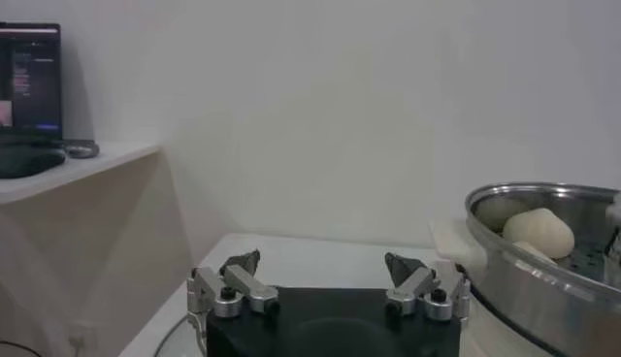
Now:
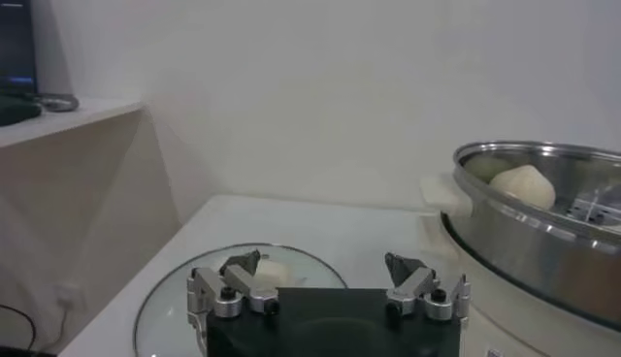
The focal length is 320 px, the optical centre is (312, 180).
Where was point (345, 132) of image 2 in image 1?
[356, 171]
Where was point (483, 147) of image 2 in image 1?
[495, 190]
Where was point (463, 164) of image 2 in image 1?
[475, 210]
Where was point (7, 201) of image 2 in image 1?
[28, 240]
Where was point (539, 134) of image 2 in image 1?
[553, 169]
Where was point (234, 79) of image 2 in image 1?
[246, 121]
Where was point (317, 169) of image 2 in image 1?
[329, 207]
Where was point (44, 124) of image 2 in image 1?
[67, 171]
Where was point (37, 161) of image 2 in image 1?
[58, 202]
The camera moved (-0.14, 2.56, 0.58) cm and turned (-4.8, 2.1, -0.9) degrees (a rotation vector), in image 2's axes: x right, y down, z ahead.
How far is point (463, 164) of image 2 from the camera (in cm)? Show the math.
In image 1: (475, 210)
Lens distortion: small
Without the rotation = (475, 210) rotated by (4.8, -2.1, 0.9) degrees = (460, 185)
Disparity in y = 185 − 164 = 21 px
Pixels from centre = 185 − 180 = 5 px
Depth = (focal length × move down − pixels from centre × move ahead) / disparity = (320 × 2.56 − 5 × 0.58) / 21 = (819.2 − 2.9) / 21 = 816.3 / 21 = 38.9 cm
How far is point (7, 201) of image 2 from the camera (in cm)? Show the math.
In image 1: (28, 240)
Lens distortion: small
Without the rotation = (28, 240) rotated by (4.8, -2.1, 0.9) degrees = (9, 210)
Disparity in y = 210 − 201 = 9 px, too small to triangulate
Depth ≈ 88.5 cm
